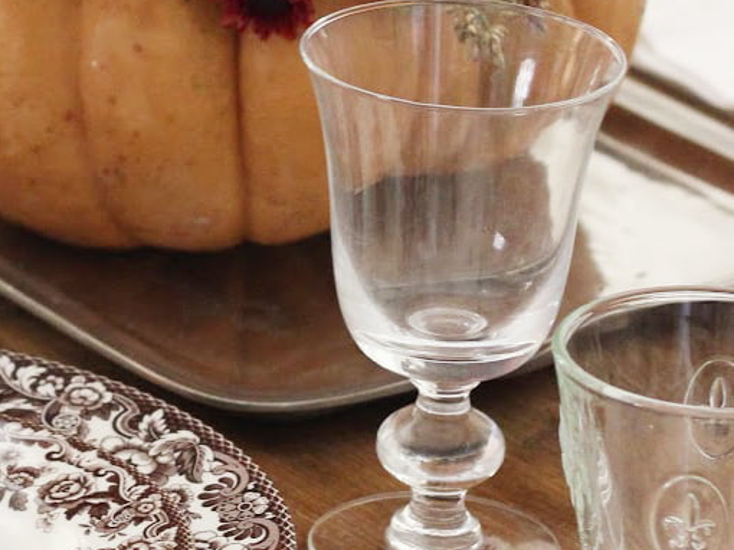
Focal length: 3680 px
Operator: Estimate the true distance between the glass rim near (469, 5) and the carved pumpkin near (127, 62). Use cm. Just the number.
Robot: 14.7
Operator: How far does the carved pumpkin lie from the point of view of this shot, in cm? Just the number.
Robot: 118.8
